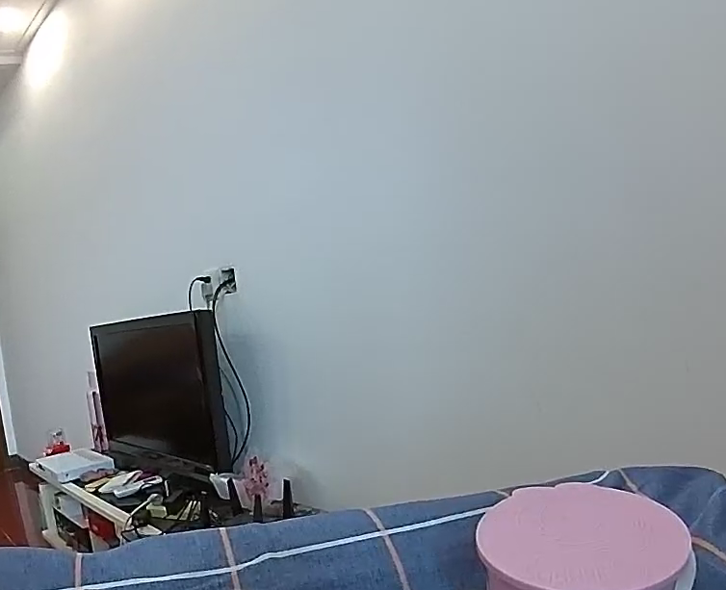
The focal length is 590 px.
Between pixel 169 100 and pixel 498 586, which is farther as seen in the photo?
pixel 169 100

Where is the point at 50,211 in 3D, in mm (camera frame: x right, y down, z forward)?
(-1576, -511, 2765)

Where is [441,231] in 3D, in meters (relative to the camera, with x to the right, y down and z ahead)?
(0.157, -0.130, 1.180)

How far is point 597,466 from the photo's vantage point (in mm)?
943

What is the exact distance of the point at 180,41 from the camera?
5.997 feet

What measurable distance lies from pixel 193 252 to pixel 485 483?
1.16m

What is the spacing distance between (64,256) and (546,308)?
2.40 meters

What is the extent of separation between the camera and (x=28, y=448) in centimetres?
340.3

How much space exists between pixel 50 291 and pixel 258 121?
1.87 m

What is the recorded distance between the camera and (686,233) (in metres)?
0.84

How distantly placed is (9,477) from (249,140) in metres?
3.27

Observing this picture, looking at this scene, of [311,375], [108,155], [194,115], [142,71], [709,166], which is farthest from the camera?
[108,155]

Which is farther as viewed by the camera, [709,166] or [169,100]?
[169,100]

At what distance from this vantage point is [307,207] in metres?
1.45

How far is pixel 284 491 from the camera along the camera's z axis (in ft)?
4.24

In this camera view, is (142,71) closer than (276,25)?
No

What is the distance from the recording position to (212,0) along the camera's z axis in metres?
1.69

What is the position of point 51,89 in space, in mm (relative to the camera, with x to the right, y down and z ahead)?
(-1572, -1203, 2736)

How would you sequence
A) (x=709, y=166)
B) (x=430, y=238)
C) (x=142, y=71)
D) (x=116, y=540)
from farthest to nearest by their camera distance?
(x=142, y=71)
(x=116, y=540)
(x=430, y=238)
(x=709, y=166)

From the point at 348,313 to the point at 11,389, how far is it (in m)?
3.34

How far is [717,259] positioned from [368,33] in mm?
875

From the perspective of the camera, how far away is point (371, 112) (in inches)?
50.93

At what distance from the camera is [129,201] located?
2.11 meters
